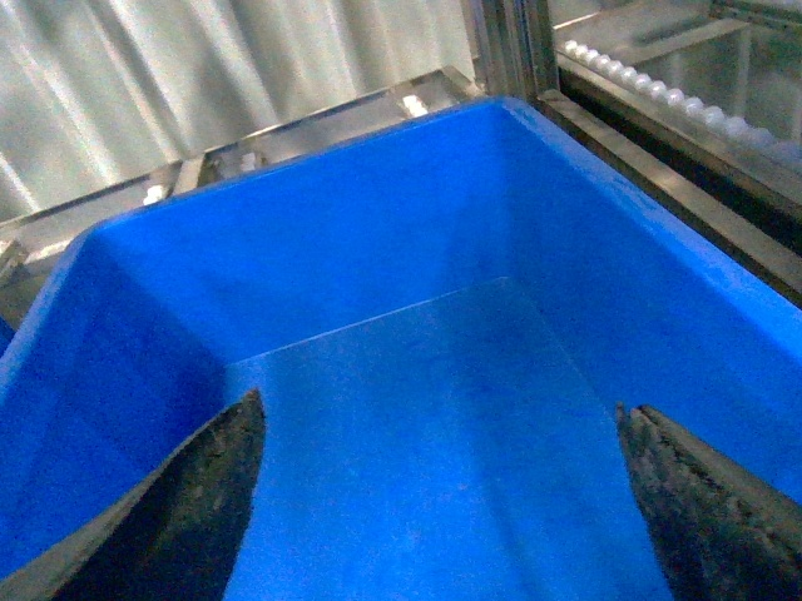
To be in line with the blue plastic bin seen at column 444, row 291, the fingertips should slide three centimetres right.
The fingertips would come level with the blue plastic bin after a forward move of thirty-three centimetres.
